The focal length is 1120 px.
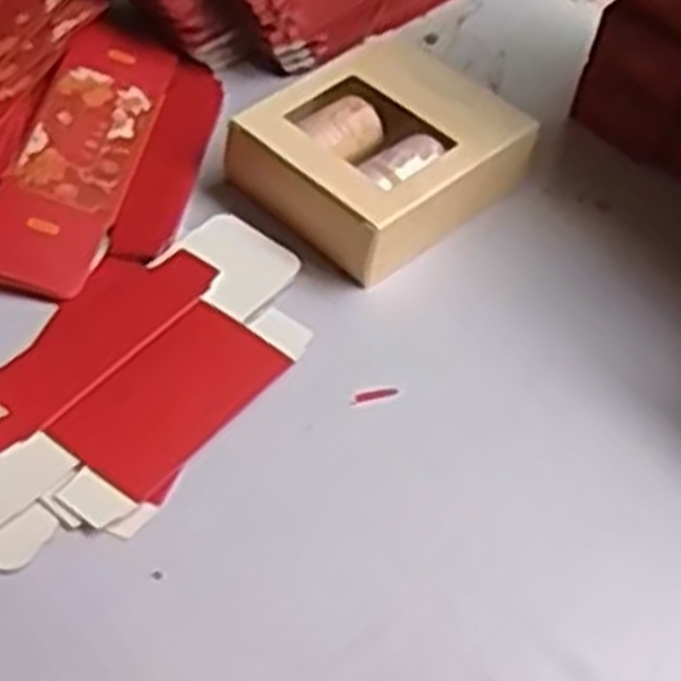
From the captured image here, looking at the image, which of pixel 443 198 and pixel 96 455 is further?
pixel 443 198

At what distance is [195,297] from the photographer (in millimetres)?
466

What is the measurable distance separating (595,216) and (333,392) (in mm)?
167

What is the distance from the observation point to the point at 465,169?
48.8 centimetres

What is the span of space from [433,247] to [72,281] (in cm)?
16.1

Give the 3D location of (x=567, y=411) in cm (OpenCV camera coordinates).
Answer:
(9.0, 2.8, 45.5)

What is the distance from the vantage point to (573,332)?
1.583ft

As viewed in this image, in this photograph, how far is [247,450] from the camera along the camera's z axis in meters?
0.418

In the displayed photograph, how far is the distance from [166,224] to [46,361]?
0.294ft

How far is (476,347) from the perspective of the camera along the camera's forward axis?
471mm

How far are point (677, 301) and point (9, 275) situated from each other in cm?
28.6

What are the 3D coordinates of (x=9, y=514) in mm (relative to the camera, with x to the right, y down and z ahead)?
(-118, 62, 391)

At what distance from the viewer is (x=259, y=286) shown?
0.473 metres

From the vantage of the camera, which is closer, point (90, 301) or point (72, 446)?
point (72, 446)

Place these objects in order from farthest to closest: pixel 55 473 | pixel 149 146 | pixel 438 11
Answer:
pixel 438 11, pixel 149 146, pixel 55 473

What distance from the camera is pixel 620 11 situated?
531mm

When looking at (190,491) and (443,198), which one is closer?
(190,491)

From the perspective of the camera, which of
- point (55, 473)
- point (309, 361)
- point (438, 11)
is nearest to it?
point (55, 473)

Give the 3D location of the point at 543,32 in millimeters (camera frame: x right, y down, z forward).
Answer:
(107, -164, 618)

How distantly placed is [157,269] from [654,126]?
241 mm

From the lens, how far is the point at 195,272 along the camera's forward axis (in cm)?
47.7

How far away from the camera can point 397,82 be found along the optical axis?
521mm

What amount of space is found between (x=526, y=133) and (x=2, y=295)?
0.240 m
